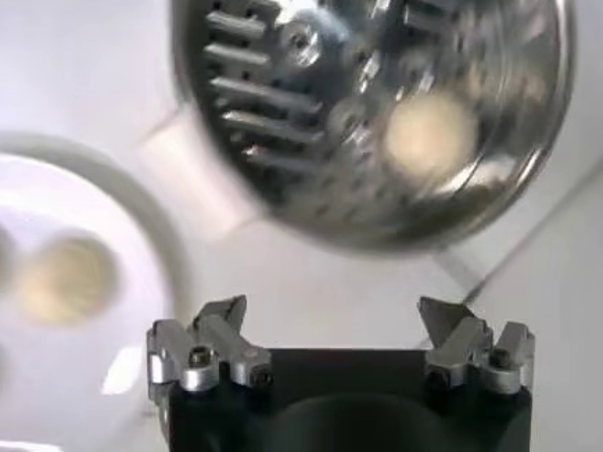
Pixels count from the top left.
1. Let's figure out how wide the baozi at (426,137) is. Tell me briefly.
I'd put it at 0.071 m.
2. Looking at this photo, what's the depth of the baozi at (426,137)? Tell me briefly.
It's roughly 0.348 m from the lens.
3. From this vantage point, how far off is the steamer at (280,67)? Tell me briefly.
Close to 0.348 m.
